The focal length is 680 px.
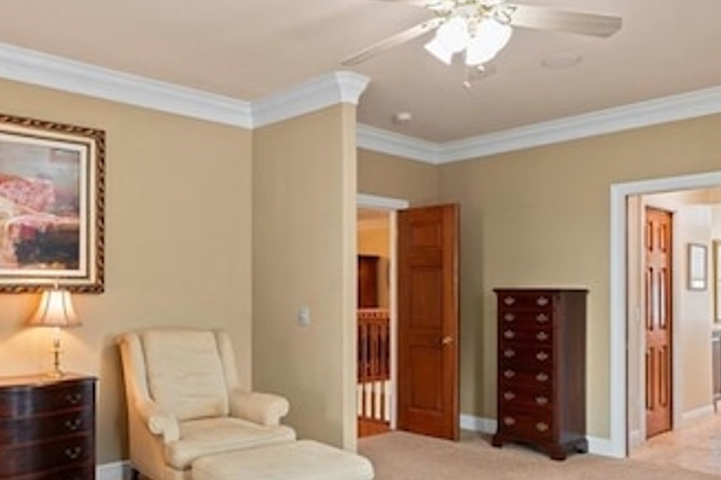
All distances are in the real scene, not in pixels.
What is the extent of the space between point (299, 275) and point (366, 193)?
151 centimetres

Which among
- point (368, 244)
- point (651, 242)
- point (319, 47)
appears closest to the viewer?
point (319, 47)

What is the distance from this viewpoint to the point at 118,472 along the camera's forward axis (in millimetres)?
4448

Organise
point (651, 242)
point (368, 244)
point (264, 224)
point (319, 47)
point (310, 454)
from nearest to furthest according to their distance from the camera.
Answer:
point (310, 454)
point (319, 47)
point (264, 224)
point (651, 242)
point (368, 244)

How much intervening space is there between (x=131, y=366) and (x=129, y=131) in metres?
1.66

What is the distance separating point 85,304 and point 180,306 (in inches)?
28.3

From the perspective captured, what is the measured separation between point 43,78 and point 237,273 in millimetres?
1924

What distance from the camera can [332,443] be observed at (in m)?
4.57

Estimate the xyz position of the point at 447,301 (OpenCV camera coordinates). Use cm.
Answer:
(75, 56, 597)

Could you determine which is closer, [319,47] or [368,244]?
[319,47]

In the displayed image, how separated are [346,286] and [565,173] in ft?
7.99

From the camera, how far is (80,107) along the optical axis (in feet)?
14.7

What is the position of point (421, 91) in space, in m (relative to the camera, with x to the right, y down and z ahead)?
(0.42, -1.05, 5.05)

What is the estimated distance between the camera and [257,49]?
415 cm

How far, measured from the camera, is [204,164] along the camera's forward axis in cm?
512

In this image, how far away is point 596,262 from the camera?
18.8 feet

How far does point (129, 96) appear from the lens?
470 centimetres

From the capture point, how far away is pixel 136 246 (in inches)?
184

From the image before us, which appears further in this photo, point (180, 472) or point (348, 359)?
point (348, 359)

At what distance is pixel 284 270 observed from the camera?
5069mm

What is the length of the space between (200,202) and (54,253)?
3.89ft

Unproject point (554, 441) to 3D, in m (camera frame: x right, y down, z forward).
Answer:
(1.51, 1.60, 5.30)

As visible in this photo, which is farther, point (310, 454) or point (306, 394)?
point (306, 394)
